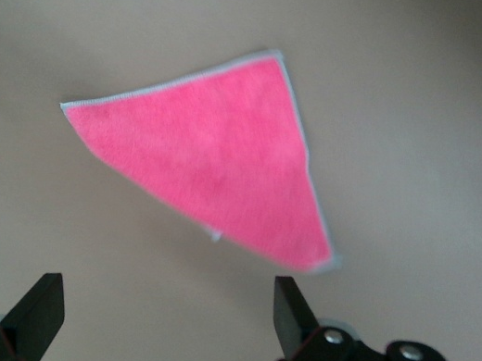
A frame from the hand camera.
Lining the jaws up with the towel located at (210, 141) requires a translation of 1.1 inches to the right and 1.9 inches up.
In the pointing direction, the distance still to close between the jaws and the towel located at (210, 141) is 8.3 inches.
